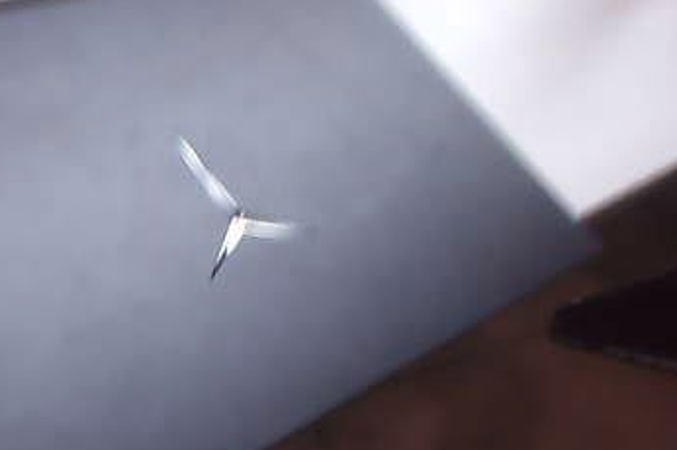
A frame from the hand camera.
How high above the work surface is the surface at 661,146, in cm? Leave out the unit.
0.0

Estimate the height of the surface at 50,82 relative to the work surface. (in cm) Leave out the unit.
1.9

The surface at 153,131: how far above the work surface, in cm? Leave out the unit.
1.9

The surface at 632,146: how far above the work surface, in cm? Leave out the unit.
0.0

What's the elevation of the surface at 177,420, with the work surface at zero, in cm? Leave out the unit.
1.7

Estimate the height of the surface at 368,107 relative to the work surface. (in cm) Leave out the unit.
1.8

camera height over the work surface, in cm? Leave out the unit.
32.1

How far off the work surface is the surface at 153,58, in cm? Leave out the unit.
1.9

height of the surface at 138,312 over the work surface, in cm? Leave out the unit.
1.7

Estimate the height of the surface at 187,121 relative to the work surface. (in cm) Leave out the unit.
1.9

